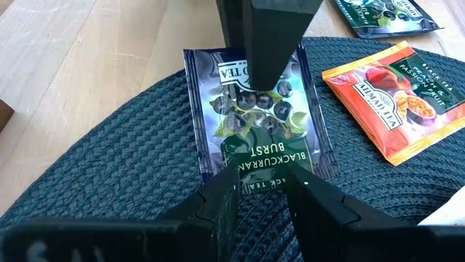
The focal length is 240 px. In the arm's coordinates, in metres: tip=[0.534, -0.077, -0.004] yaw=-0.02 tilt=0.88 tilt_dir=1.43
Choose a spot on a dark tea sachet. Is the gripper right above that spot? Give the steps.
Dark tea sachet: pixel (260, 129)
Where the gripper would land: (256, 174)
Offset right in the image ≈ 0.000 m
Offset up in the image ≈ 0.017 m
Image right, in the arm's axes = (cos(yaw), sin(yaw)) = (cos(-0.02), sin(-0.02)) = (1.000, -0.020)
Image up, in the arm's axes = (-sin(yaw), cos(yaw)) = (0.020, 1.000)
Move = offset right × image right + offset up × image up = 0.000 × (1.000, -0.020) + 0.017 × (0.020, 1.000) = (0.000, 0.017) m
Goal = tip + move = (0.534, -0.077) + (0.000, 0.017) = (0.534, -0.060) m
Distance to move = √(0.000² + 0.017²) = 0.017 m
Lined up (within 0.02 m)? 0.017 < 0.02, so yes
